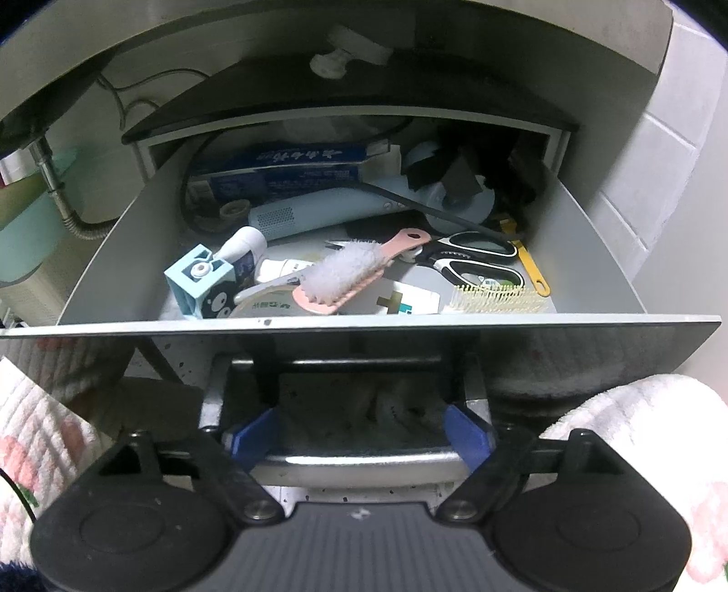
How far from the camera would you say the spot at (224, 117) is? 23.5 centimeters
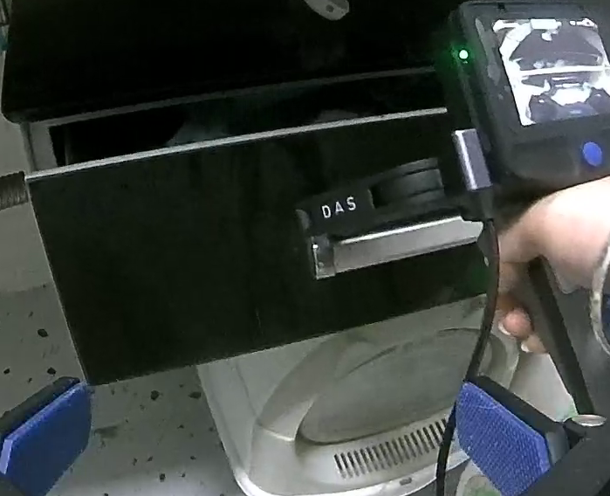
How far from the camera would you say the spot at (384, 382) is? 63.5 centimeters
